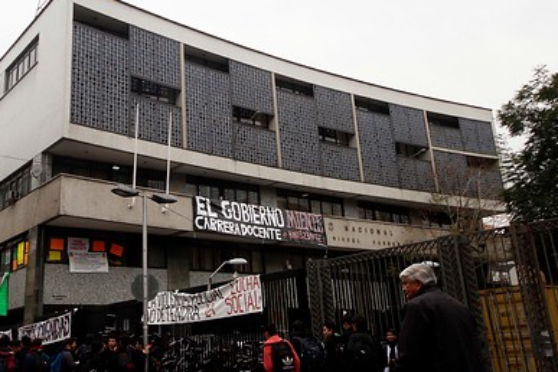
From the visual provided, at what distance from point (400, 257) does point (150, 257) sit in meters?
21.3

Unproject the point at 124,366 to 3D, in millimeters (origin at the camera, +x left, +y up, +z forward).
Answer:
(3095, -3617, 12307)

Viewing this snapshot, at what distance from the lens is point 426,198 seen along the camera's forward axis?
44.6 metres

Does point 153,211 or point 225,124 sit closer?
point 153,211

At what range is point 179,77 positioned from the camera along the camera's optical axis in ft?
109

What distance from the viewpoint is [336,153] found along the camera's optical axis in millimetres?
40520

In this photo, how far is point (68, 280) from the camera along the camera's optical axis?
28.3m

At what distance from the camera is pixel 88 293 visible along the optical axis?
28827mm

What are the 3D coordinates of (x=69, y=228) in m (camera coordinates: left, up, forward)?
(10.14, -2.09, 29.13)

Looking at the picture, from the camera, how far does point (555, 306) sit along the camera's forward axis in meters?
13.1

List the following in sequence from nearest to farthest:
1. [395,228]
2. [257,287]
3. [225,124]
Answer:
[257,287] → [225,124] → [395,228]

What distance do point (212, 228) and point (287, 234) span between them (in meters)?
5.33

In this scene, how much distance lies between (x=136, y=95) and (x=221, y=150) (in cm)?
573

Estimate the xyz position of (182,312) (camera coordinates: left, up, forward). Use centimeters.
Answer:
(280, -363, 1779)

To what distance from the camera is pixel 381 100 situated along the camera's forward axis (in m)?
45.0

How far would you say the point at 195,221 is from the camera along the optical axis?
101ft

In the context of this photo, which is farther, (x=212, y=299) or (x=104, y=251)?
(x=104, y=251)

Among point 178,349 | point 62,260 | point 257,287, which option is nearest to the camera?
point 257,287

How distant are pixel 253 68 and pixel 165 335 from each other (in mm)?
21129

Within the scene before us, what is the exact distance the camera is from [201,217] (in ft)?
101

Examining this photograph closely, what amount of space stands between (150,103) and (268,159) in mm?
8266

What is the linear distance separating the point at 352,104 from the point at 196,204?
1622 centimetres
